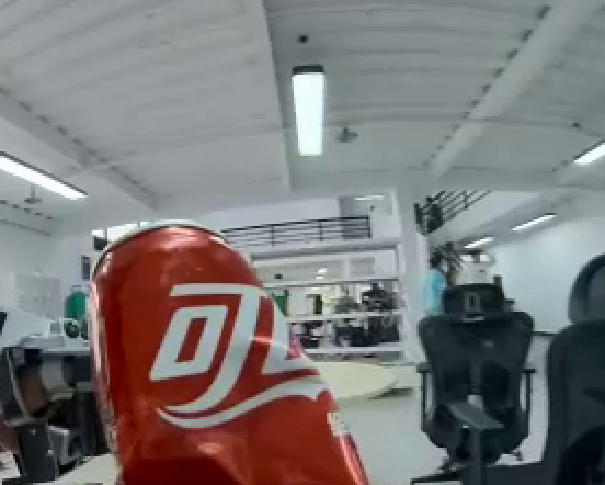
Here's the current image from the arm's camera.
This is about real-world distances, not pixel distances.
The vector from the point at (347, 352) to the point at (23, 260) has a length of 4.58 metres.
The vector from the point at (312, 126) to the point at (226, 207) has a length of 2.16 metres.
The vector from the point at (411, 273) to the point at (307, 130) has a length of 2.27 metres.
From the lens, the point at (23, 260) is about 3.69 metres away.
The estimated depth of the point at (347, 352) from the camera is 3.60 metres.
Between the point at (226, 207) and the point at (312, 126), the nearer to the camera turns out to be the point at (312, 126).
The distance between the camera and the point at (307, 130) comes out to 2.72 metres.
